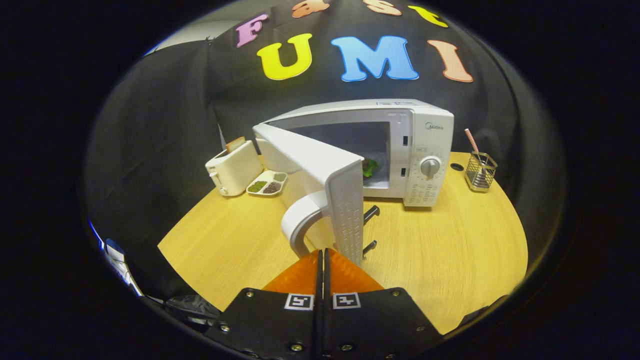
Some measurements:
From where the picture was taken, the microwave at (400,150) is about 0.296 meters away.
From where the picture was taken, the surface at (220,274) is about 0.269 meters away.
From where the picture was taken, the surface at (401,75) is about 0.464 meters away.
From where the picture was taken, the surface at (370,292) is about 0.068 meters away.
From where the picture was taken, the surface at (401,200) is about 0.370 meters away.
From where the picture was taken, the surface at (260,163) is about 0.671 meters away.
